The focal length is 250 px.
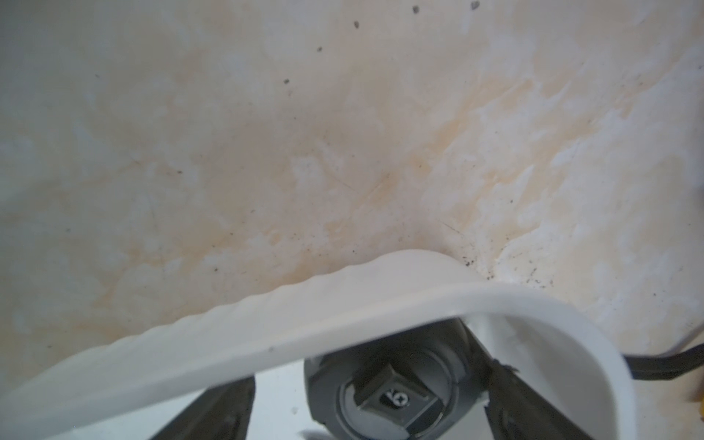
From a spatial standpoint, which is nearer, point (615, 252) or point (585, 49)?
point (585, 49)

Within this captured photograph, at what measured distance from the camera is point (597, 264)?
12.4cm

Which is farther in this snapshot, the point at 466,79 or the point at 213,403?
the point at 466,79

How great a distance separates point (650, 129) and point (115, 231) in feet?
0.77

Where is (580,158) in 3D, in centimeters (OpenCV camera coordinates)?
(9.7, -3.1, 10.9)

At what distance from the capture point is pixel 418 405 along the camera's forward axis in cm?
8.7

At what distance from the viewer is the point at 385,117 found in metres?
0.10

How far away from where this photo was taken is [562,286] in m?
0.13

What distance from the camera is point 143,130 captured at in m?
0.10

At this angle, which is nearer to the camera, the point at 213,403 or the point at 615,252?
the point at 213,403

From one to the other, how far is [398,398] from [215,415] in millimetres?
58

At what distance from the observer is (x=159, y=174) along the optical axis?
0.10 meters

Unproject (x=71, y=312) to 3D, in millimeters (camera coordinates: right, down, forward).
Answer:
(-133, 34, 113)

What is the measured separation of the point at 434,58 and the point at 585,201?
0.303ft

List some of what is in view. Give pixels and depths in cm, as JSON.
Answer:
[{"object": "dark grey round tape measure", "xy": [396, 385], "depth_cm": 8.2}]

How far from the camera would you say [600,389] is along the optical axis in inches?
2.55

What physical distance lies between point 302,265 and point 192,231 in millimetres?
49

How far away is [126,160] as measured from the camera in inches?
3.84
